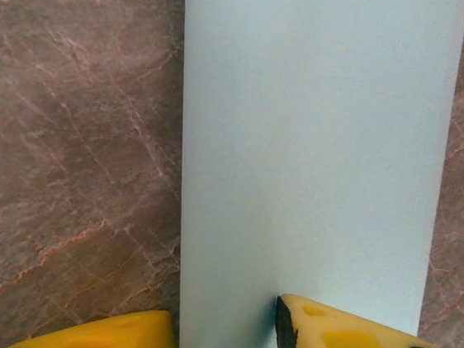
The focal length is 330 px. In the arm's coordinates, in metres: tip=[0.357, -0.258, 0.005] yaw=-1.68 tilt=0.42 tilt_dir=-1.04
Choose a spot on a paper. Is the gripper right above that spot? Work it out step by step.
Paper: pixel (317, 159)
Spot straight below the gripper: (218, 312)
Offset right in the image ~ 0.030 m
Offset up in the image ~ 0.042 m
Image right, in the arm's axes = (cos(yaw), sin(yaw)) = (cos(-1.68), sin(-1.68)) = (-0.109, -0.994)
Image up, in the arm's axes = (-sin(yaw), cos(yaw)) = (0.994, -0.109)
Move = offset right * image right + offset up * image up = 0.030 * (-0.109, -0.994) + 0.042 * (0.994, -0.109) = (0.038, -0.034) m
New position = tip + move = (0.357, -0.258) + (0.038, -0.034) = (0.395, -0.292) m
Length of the move = sqrt(0.038**2 + (-0.034)**2) = 0.051 m
Lined up (within 0.02 m)? 0.051 >= 0.02, so no
